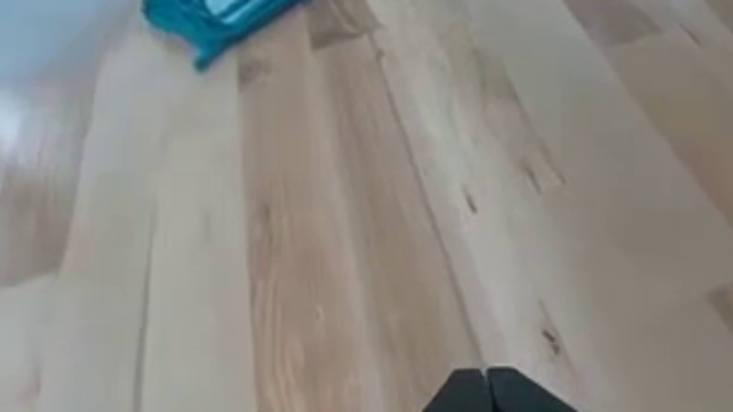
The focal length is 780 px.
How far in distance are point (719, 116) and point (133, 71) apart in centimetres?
32.8

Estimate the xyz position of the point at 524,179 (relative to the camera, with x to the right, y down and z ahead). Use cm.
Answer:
(6.3, -1.0, 31.2)

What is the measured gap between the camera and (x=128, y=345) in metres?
0.307

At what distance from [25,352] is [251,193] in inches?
4.51

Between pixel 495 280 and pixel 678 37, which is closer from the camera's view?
pixel 495 280

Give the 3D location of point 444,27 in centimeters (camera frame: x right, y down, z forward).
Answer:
(4.1, -9.2, 41.4)

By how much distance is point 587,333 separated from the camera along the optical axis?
9.81 inches

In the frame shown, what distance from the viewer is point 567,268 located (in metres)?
0.271

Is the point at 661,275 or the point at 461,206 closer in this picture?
the point at 661,275

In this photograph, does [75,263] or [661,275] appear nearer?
[661,275]

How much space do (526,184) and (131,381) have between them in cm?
16.9

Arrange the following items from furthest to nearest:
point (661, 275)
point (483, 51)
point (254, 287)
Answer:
1. point (483, 51)
2. point (254, 287)
3. point (661, 275)

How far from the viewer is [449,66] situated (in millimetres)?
386

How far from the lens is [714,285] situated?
0.248 metres

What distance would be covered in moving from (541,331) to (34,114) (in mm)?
346

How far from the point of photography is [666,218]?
0.275 meters

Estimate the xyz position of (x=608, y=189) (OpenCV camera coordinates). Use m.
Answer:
(0.092, -0.006, 0.294)

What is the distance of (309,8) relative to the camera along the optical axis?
473 millimetres

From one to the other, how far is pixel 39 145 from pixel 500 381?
15.79 inches

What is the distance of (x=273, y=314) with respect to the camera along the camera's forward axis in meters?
0.297

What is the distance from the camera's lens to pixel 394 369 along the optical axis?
0.261 metres

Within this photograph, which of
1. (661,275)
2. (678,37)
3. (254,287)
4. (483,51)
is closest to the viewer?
(661,275)

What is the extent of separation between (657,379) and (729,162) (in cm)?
10.1
